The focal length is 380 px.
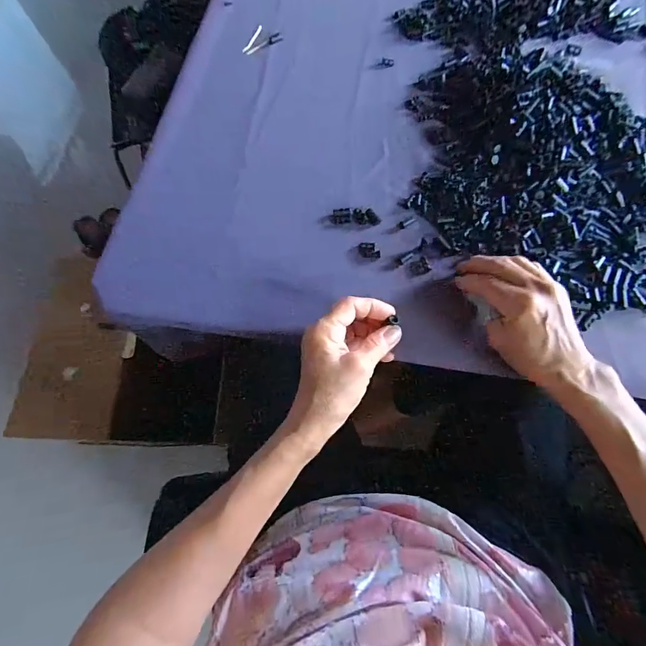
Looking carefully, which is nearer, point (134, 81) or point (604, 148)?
point (604, 148)

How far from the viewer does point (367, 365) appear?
0.292m

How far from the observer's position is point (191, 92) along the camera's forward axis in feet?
1.590

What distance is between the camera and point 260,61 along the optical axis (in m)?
0.513

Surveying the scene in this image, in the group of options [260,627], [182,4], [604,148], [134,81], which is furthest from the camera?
[182,4]

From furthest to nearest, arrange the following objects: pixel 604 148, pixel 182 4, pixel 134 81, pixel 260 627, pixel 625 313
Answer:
pixel 182 4 → pixel 134 81 → pixel 604 148 → pixel 625 313 → pixel 260 627

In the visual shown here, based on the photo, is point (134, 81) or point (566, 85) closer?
point (566, 85)

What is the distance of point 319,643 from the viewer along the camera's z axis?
24.8 cm

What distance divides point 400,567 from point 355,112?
486mm

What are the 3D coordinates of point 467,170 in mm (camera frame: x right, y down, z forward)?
(157, -165, 413)

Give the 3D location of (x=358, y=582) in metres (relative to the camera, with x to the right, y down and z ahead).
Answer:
(0.026, 0.188, 0.278)

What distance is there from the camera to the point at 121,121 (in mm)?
707

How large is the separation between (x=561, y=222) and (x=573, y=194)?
0.039 metres

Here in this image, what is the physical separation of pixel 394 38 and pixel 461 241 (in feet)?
1.090

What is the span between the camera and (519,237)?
1.250ft

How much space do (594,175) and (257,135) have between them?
1.253 feet

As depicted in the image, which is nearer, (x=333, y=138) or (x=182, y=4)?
(x=333, y=138)

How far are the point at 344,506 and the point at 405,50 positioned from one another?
56.2 cm

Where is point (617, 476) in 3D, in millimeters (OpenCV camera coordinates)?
(226, 118, 294)

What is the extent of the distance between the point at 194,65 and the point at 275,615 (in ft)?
1.998

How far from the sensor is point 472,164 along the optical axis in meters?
0.415

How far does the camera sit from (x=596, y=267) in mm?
367

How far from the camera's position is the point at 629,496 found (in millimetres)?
288
